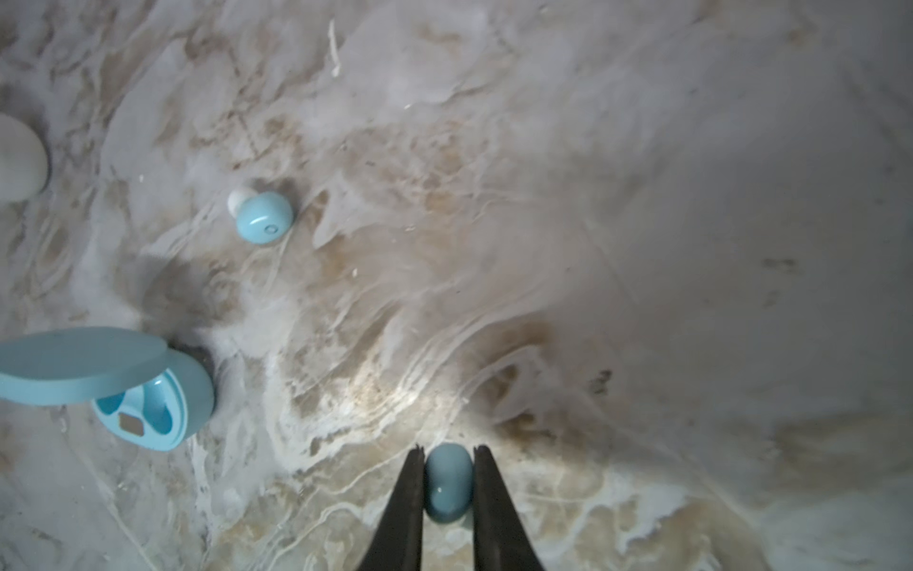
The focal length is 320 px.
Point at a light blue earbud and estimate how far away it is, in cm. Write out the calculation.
Position in the image: (264, 217)
Endpoints: (236, 222), (288, 202)
Apparent span = √((288 - 236)² + (222 - 202)²) = 56 px
Actual span ≈ 2.0 cm
Depth = focal length · actual span / apparent span = 320 · 2.0 / 56 = 11.4 cm
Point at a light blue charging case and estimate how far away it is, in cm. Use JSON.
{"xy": [93, 365], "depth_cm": 11.2}
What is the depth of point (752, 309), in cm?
9.3
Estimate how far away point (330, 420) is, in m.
0.136
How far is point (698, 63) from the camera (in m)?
0.090
